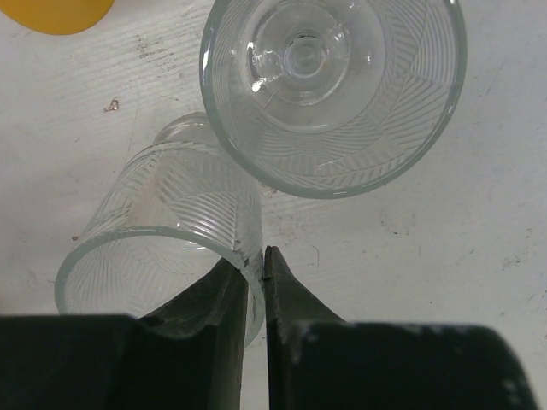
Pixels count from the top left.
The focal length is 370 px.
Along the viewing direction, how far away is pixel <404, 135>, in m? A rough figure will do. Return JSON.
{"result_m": 0.11}
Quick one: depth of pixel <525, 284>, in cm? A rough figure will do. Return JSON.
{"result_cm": 26}
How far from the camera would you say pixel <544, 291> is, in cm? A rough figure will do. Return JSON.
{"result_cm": 26}
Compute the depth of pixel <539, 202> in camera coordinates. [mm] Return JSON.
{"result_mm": 234}
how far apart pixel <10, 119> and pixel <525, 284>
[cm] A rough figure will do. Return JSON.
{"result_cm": 35}
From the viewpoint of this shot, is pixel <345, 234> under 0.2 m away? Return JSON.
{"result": false}
